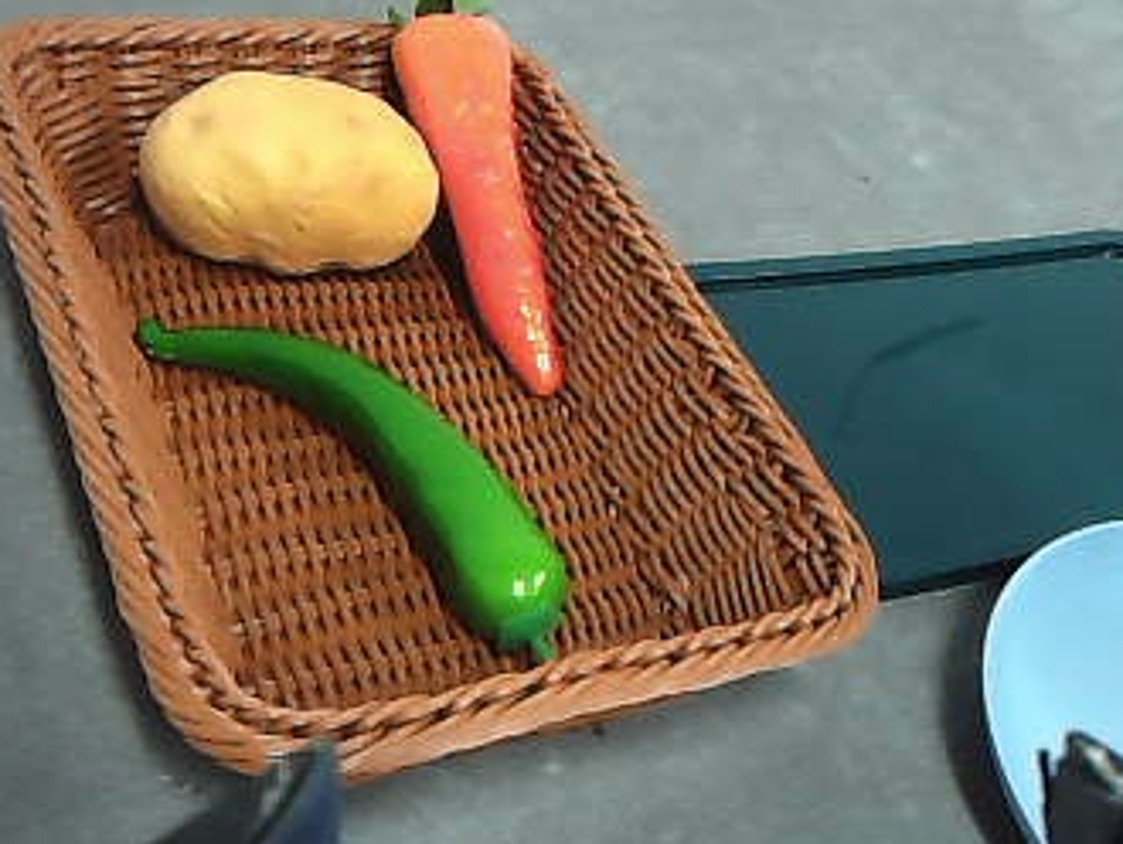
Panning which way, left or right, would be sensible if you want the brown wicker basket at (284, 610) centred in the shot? left
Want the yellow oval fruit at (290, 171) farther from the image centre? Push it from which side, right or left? right
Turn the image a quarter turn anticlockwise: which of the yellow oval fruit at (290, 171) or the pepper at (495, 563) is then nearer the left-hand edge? the yellow oval fruit
